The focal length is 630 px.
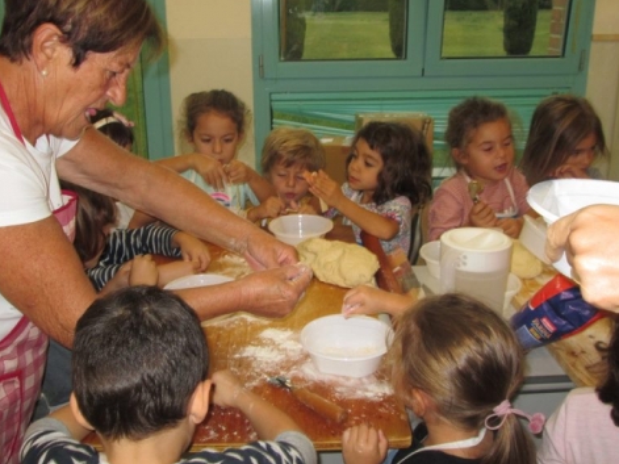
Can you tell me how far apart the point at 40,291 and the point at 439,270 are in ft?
4.17

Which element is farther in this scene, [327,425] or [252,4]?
[252,4]

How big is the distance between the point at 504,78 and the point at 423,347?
328cm

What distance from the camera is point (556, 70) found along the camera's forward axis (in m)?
4.18

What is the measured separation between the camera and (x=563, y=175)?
2.83 m

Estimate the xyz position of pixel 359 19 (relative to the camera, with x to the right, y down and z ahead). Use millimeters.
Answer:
(333, -1424, 4161)

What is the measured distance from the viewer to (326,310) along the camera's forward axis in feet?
6.06

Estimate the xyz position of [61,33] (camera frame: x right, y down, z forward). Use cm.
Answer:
(-46, -37, 115)

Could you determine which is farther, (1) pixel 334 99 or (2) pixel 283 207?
(1) pixel 334 99

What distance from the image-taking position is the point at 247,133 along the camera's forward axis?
415 cm

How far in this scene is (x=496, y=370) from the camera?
1.33 m

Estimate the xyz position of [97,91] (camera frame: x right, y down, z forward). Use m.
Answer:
(-0.42, -0.28, 1.24)

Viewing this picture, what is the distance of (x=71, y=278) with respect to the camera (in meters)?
1.12

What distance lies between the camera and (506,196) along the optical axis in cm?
291

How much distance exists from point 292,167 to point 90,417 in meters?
2.06

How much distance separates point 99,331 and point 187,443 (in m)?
0.26

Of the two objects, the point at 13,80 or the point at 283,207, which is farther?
the point at 283,207

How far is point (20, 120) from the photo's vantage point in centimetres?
123

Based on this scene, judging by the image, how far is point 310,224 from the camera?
2.47 metres

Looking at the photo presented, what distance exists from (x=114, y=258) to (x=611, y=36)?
351cm

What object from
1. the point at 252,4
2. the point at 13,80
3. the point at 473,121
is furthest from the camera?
the point at 252,4

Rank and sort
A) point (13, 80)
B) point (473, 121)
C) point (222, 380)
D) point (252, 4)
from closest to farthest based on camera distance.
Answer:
point (13, 80) → point (222, 380) → point (473, 121) → point (252, 4)

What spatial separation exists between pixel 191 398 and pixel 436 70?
3.53m
